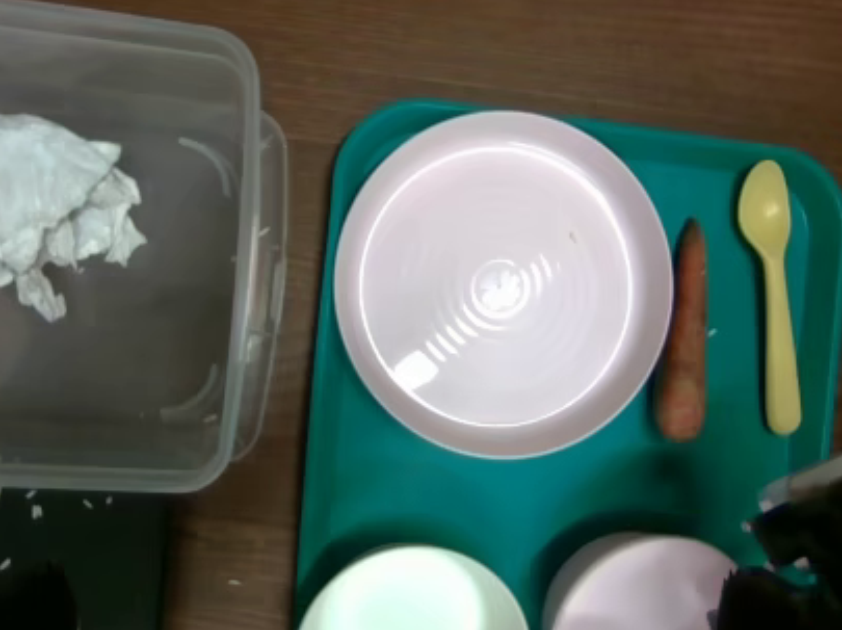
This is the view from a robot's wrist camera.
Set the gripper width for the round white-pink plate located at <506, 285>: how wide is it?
Roughly 19 cm.
